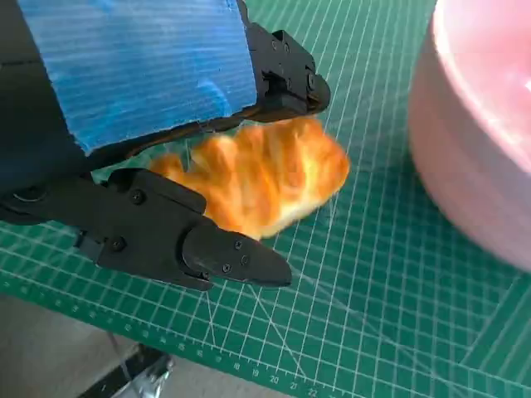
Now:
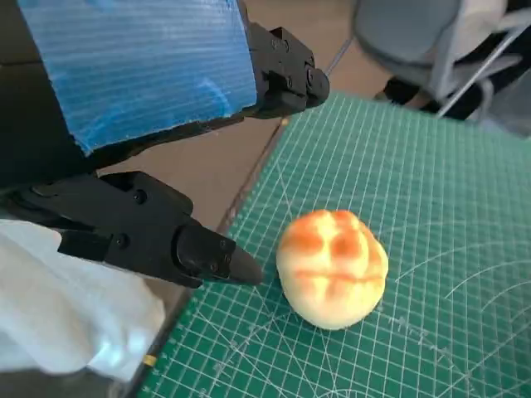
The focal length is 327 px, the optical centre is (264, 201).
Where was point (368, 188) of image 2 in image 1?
[265, 8]
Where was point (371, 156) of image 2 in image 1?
out of view
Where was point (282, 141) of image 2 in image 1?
out of view
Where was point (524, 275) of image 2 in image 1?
[394, 77]
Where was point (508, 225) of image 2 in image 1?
[393, 41]
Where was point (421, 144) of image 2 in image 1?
out of view
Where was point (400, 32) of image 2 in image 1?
out of view
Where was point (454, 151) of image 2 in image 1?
out of view
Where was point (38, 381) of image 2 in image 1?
out of view
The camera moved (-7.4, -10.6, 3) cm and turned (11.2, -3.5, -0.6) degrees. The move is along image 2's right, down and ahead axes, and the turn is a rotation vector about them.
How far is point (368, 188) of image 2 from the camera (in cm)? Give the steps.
Match in image 1: (265, 8)
Lens distortion: small
With the camera's turn undone = (265, 8) rotated by (-11.2, 3.5, 0.6) degrees = (286, 86)
Shift in y = 86 - 188 = -102 px
Pixels from centre = 86 - 201 = -115 px
Depth = (focal length × move down - pixels from centre × move ahead) / shift = (327 × (-10.6) - (-115) × 3) / (-102) = (-3466.2 - (-345)) / (-102) = -3121.2 / (-102) = 30.6 cm
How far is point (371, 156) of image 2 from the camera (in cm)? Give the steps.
Match in image 1: out of view, so can't triangulate
Depth ≈ 32.7 cm
